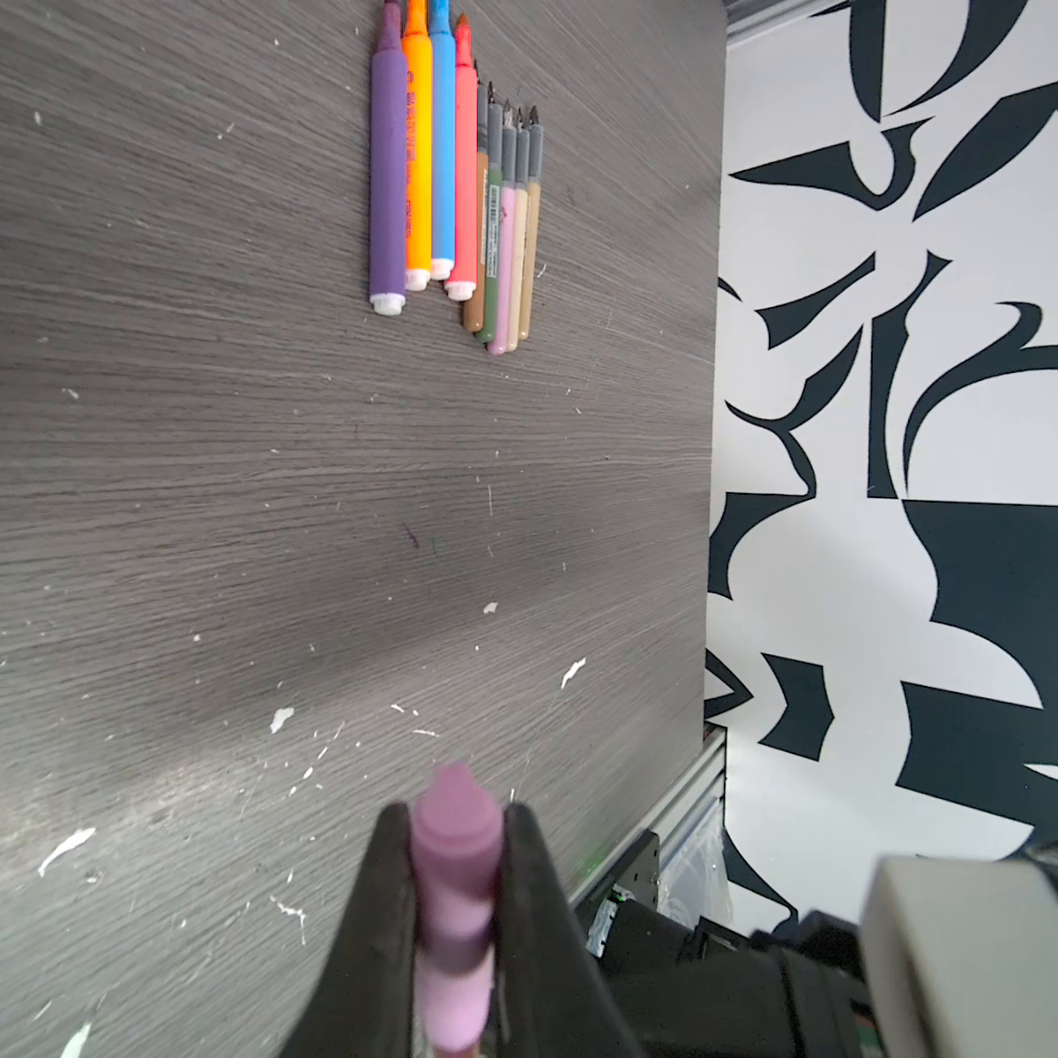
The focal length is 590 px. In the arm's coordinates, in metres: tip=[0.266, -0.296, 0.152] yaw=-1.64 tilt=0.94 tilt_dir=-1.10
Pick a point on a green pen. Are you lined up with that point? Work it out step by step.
Green pen: at (495, 112)
Spot straight below the gripper: (100, 672)
Error right in the image ~ 0.183 m
Error up in the image ~ 0.232 m
Image right, in the arm's axes = (cos(yaw), sin(yaw)) = (cos(-1.64), sin(-1.64)) = (-0.069, -0.998)
Image up, in the arm's axes = (-sin(yaw), cos(yaw)) = (0.998, -0.069)
Move = error right * image right + error up * image up = 0.183 * (-0.069, -0.998) + 0.232 * (0.998, -0.069) = (0.219, -0.199) m
Goal = tip + move = (0.266, -0.296) + (0.219, -0.199) = (0.485, -0.495) m
Distance to move = sqrt(0.219**2 + (-0.199)**2) = 0.296 m
Lined up (within 0.02 m)? 0.296 >= 0.02, so no
